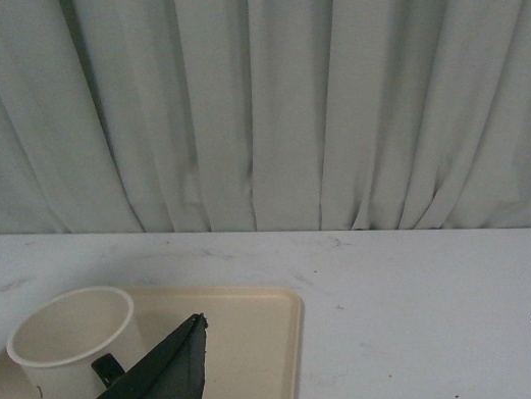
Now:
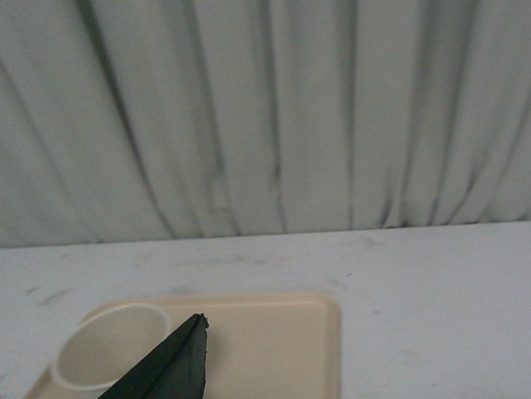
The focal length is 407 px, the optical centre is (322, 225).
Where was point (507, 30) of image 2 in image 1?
[470, 44]
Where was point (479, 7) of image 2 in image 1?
[445, 22]
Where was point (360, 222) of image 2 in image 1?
[328, 223]
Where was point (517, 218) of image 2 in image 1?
[478, 226]
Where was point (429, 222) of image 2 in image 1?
[396, 226]
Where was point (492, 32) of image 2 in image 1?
[457, 45]
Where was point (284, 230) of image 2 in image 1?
[254, 227]
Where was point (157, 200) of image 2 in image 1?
[128, 192]
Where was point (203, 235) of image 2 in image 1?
[172, 229]
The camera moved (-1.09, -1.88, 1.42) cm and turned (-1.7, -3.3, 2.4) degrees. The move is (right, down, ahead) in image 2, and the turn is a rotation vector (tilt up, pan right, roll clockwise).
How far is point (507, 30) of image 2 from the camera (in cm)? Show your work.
Same point in image 1: (470, 44)
Lens distortion: small
Corrected for the turn = (470, 44) rotated by (1.7, 3.3, -2.4) degrees = (491, 18)
Shift in x = 491 - 507 = -16 px
Pixels from centre = 491 - 322 = 169 px
Depth = (focal length × move right - pixels from centre × move ahead) / shift = (407 × (-1.09) - 169 × 1.42) / (-16) = (-443.63 - 239.98) / (-16) = -683.61 / (-16) = 42.7 cm
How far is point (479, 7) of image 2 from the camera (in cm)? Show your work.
Same point in image 1: (445, 22)
Lens distortion: small
Corrected for the turn = (445, 22) rotated by (1.7, 3.3, -2.4) degrees = (464, -3)
Shift in x = 464 - 479 = -15 px
Pixels from centre = 464 - 322 = 142 px
Depth = (focal length × move right - pixels from centre × move ahead) / shift = (407 × (-1.09) - 142 × 1.42) / (-15) = (-443.63 - 201.64) / (-15) = -645.27 / (-15) = 43.0 cm
